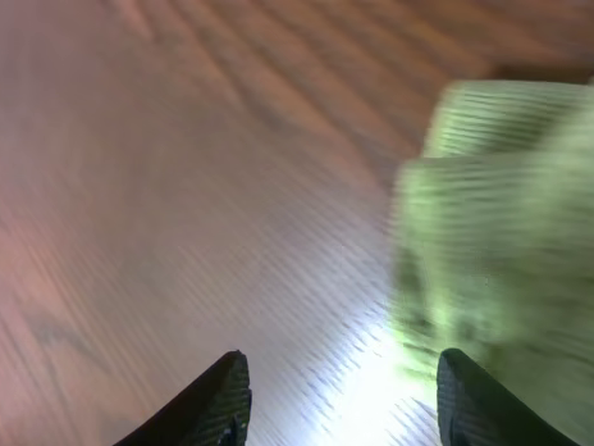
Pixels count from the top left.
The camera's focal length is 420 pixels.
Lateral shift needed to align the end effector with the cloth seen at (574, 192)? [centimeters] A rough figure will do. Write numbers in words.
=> Right seven centimetres
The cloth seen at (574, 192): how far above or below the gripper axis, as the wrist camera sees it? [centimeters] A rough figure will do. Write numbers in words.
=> Up three centimetres
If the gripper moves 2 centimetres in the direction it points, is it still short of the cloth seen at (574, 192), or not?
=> Yep
